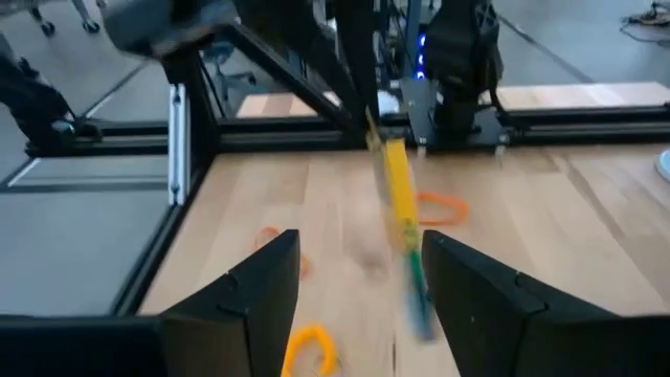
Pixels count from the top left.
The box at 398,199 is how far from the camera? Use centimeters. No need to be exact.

The depth is 16 centimeters.

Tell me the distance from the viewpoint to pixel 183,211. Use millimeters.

I'd estimate 417 millimeters.

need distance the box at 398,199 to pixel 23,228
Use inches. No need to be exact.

Straight line: 82 inches.

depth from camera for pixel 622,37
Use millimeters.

2981 millimeters, roughly.

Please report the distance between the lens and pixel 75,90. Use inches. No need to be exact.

106 inches.

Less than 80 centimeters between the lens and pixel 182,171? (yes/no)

yes

